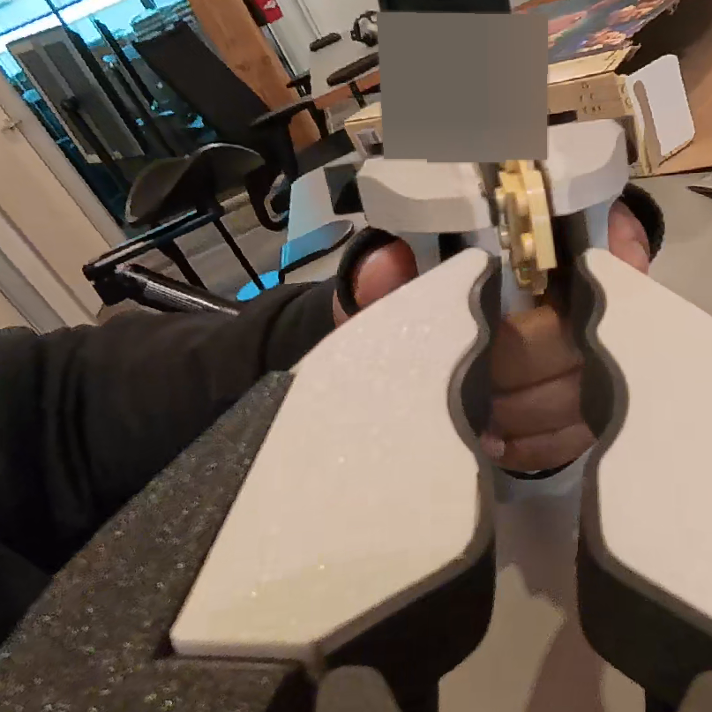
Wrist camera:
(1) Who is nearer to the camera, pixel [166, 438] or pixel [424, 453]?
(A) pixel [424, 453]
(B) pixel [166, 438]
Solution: A
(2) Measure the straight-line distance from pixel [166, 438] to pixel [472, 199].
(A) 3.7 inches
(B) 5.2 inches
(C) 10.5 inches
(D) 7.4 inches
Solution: C
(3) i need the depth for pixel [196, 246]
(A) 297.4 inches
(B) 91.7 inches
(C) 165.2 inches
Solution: C
